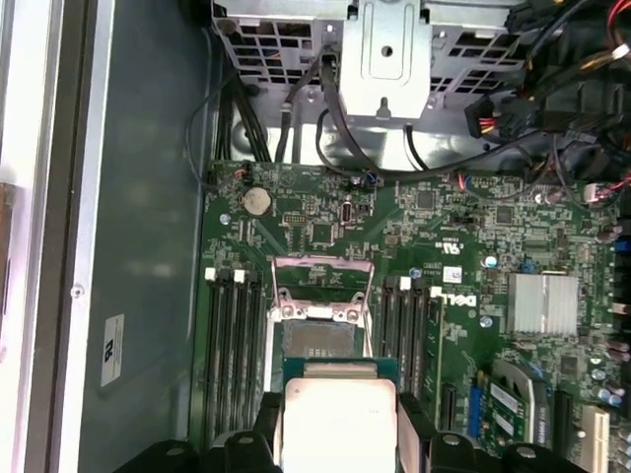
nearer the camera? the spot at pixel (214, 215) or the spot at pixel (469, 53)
the spot at pixel (469, 53)
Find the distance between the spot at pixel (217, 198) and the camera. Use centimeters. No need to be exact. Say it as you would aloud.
twenty-nine centimetres
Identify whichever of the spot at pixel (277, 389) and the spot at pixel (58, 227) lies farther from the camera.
the spot at pixel (277, 389)
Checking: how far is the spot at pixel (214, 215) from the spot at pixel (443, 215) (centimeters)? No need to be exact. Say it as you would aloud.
seventeen centimetres
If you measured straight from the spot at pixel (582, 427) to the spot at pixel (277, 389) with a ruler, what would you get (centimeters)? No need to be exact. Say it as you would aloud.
twenty-two centimetres
